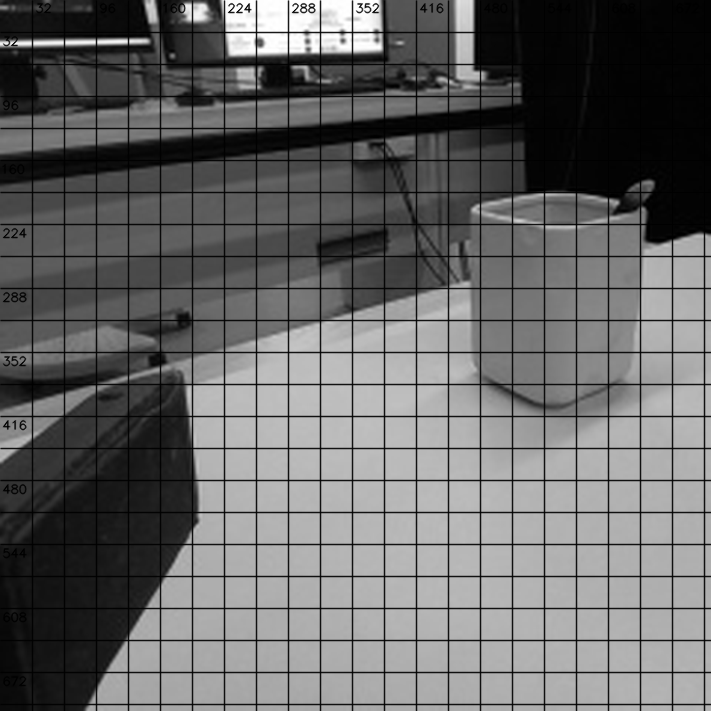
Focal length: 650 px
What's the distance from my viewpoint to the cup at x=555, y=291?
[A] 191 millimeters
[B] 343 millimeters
B
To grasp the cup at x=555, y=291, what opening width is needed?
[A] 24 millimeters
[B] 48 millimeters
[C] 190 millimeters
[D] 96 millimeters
D
